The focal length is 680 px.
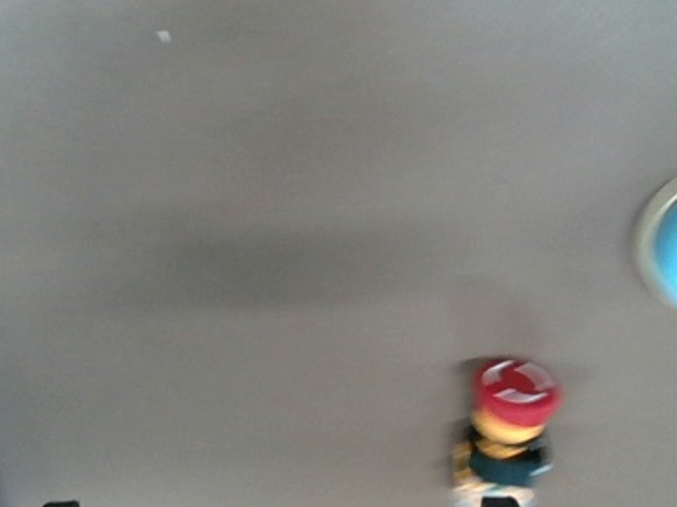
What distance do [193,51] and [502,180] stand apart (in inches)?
5.55

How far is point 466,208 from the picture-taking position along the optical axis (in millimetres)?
296

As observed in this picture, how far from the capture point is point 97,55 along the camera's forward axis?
11.28 inches

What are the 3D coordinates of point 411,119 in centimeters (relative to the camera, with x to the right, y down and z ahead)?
(3.0, -5.6, 28.4)

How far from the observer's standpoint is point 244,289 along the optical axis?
323 millimetres

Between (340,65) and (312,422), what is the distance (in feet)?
0.59

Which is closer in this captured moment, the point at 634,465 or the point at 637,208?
the point at 637,208

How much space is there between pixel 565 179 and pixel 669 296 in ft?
0.24

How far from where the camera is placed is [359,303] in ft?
1.05

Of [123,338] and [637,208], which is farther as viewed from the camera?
[123,338]

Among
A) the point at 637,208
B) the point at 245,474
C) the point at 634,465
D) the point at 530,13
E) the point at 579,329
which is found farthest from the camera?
the point at 245,474

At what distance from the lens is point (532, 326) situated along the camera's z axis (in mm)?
315

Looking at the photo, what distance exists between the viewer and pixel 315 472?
1.186 ft

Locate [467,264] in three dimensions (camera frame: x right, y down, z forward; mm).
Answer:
(58, 5, 306)

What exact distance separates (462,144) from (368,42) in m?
0.06

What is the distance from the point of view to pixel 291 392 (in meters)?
0.34

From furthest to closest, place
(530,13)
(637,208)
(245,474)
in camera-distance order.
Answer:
(245,474), (637,208), (530,13)

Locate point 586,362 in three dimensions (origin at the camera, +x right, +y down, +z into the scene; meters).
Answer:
(0.117, 0.052, 0.319)

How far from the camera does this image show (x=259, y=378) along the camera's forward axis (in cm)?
34.1

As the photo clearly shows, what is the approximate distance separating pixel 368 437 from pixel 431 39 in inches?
7.80

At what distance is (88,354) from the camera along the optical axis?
0.35 metres

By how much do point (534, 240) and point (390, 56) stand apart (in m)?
0.10

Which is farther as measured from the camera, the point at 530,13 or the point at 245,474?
the point at 245,474
